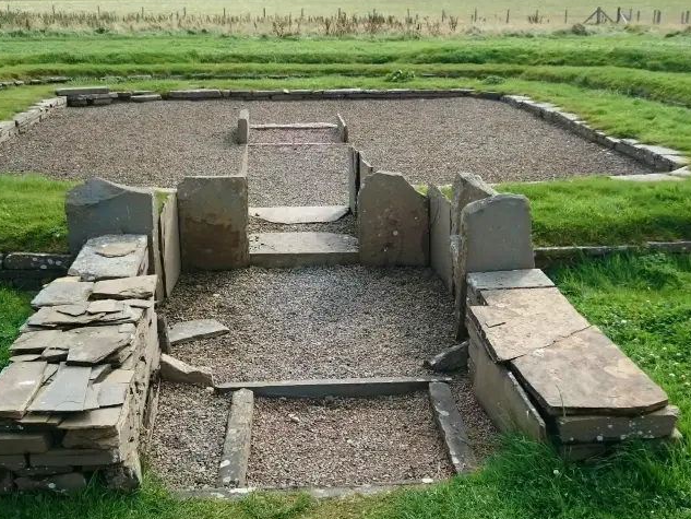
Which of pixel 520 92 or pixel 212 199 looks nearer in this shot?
pixel 212 199

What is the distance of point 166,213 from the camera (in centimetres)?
782

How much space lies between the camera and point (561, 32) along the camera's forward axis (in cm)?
3156

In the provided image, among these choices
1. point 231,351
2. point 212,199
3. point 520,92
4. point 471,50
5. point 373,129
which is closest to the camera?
point 231,351

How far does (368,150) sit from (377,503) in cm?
1014

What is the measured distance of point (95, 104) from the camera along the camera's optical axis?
18.9 metres

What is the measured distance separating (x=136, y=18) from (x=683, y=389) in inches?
1459

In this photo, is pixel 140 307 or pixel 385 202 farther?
pixel 385 202

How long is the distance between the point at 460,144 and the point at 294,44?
14.5 m

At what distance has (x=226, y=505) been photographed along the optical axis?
4514 mm

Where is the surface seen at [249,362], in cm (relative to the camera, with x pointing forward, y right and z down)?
(675, -80, 86)

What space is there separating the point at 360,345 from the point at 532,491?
9.28ft

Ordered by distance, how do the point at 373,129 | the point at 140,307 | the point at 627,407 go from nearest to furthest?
the point at 627,407, the point at 140,307, the point at 373,129

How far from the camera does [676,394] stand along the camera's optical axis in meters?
5.29

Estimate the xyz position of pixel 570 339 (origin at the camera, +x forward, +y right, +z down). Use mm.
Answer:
(5393, 1518, 538)

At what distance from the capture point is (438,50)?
24.5m

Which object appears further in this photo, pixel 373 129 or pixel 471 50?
pixel 471 50

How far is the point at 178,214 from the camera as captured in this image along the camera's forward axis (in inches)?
333

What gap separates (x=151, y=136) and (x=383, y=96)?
6.69m

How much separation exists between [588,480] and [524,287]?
2.12 metres

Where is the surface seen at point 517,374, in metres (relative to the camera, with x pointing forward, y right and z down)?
(5.13, 1.11, 0.73)

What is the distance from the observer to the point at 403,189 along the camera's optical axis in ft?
28.1

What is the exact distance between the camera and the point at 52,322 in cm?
540
